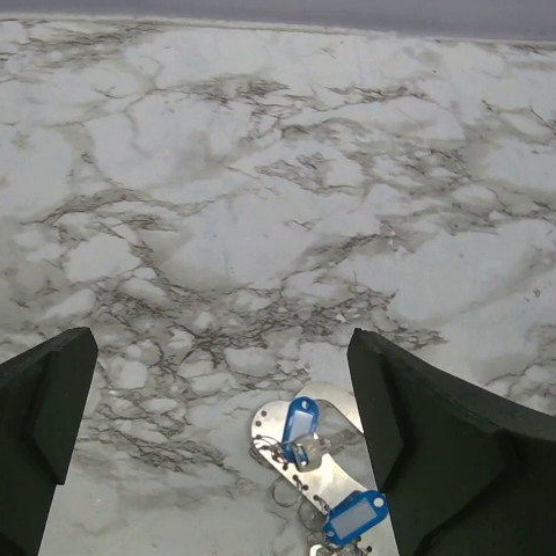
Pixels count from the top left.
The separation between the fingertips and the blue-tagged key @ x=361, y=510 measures 23.1 centimeters.
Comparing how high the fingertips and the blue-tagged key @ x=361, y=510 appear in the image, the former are higher.
